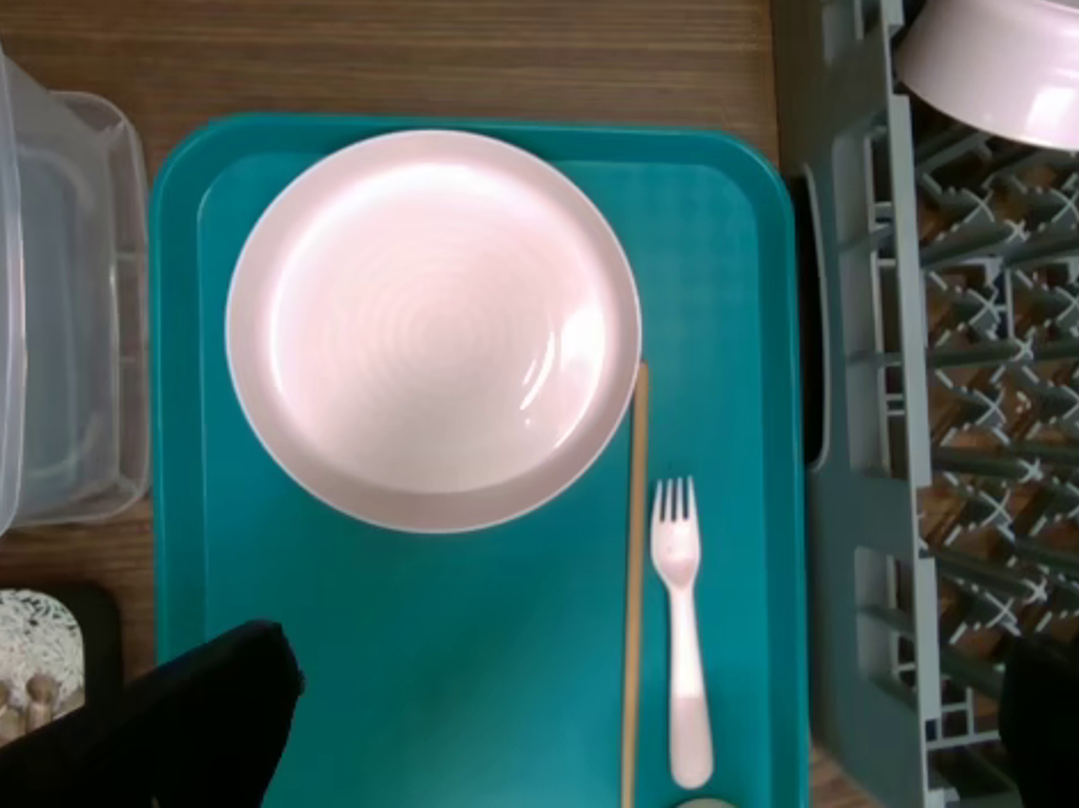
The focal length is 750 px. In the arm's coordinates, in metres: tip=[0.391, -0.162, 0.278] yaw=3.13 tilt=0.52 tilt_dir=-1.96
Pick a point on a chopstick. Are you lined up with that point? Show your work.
Chopstick: pixel (640, 387)
Spot straight below the gripper: (533, 482)
Offset right in the picture ~ 0.052 m
Offset up in the picture ~ 0.047 m
Picture right, in the arm's axes = (cos(yaw), sin(yaw)) = (cos(3.13), sin(3.13)) = (-1.000, 0.012)
Picture up, in the arm's axes = (-sin(yaw), cos(yaw)) = (-0.012, -1.000)
Move = offset right * picture right + offset up * picture up = 0.052 * (-1.000, 0.012) + 0.047 * (-0.012, -1.000) = (-0.053, -0.046) m
Goal = tip + move = (0.391, -0.162) + (-0.053, -0.046) = (0.338, -0.208) m
Distance to move = sqrt((-0.053)**2 + (-0.046)**2) = 0.070 m
Lined up (within 0.02 m)? 0.070 >= 0.02, so no
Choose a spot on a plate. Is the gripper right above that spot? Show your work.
Plate: pixel (436, 328)
Spot straight below the gripper: (533, 482)
Offset right in the picture ~ -0.047 m
Offset up in the picture ~ 0.074 m
Picture right, in the arm's axes = (cos(yaw), sin(yaw)) = (cos(3.13), sin(3.13)) = (-1.000, 0.012)
Picture up, in the arm's axes = (-sin(yaw), cos(yaw)) = (-0.012, -1.000)
Move = offset right * picture right + offset up * picture up = -0.047 * (-1.000, 0.012) + 0.074 * (-0.012, -1.000) = (0.046, -0.075) m
Goal = tip + move = (0.391, -0.162) + (0.046, -0.075) = (0.437, -0.237) m
Distance to move = sqrt(0.046**2 + (-0.075)**2) = 0.088 m
Lined up (within 0.02 m)? 0.088 >= 0.02, so no
